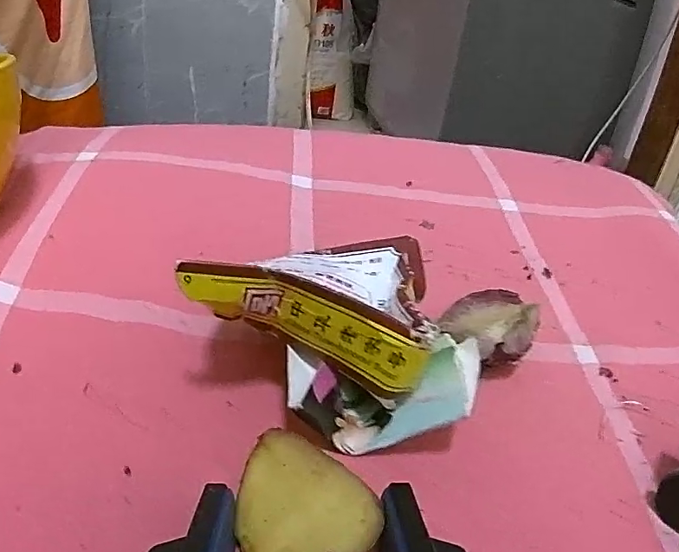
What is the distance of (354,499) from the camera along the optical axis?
0.109 metres

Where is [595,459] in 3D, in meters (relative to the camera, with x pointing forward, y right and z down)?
(0.144, 0.080, 0.053)

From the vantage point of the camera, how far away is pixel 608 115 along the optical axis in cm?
113.6

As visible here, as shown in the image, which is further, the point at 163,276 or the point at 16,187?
the point at 16,187

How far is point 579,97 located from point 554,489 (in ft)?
3.914

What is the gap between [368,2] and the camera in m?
1.419

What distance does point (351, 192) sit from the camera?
252 millimetres

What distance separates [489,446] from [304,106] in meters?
0.628

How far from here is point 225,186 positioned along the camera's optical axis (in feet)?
0.770

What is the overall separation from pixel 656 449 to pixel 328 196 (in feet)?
0.571

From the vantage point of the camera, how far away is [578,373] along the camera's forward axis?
175 mm

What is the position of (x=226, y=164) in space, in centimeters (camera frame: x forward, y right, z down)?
(25.2, -5.4, -5.5)

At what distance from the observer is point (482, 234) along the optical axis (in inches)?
9.49

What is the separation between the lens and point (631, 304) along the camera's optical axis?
0.212 meters

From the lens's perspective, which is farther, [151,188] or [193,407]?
[151,188]

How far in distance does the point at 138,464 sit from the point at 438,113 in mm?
1107

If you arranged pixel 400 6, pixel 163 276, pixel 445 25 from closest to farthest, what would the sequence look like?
pixel 163 276 < pixel 445 25 < pixel 400 6

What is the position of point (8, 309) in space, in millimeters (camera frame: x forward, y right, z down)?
(152, -109, 7)

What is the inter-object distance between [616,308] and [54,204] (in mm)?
243

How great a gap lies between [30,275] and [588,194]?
28.3cm

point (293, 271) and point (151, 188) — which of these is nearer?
point (293, 271)

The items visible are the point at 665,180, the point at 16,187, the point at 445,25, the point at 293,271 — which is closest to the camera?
the point at 293,271

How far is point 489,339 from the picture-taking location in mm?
160
